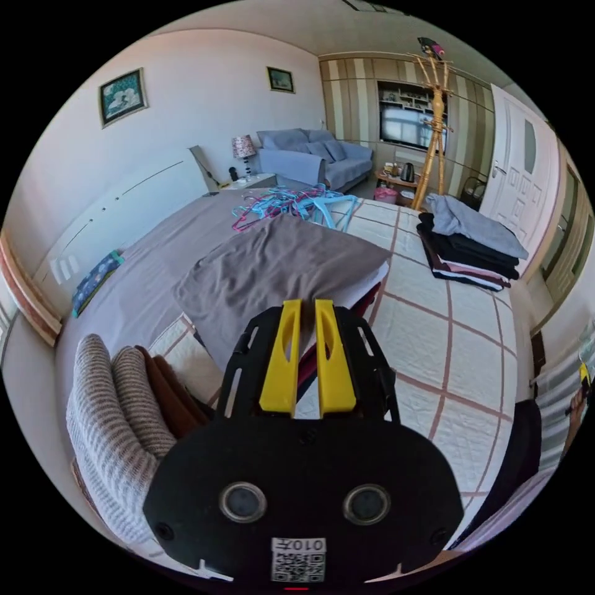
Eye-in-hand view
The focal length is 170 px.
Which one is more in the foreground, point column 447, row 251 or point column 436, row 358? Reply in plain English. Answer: Point column 436, row 358, it seems.
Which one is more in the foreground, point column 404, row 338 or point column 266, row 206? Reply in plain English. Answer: Point column 404, row 338, it seems.
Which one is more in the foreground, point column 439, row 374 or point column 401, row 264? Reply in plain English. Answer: Point column 439, row 374, it seems.
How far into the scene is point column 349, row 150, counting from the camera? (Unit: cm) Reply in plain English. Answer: Looks like 266.6 centimetres.
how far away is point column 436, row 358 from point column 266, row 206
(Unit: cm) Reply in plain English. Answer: Just about 82.0 centimetres.
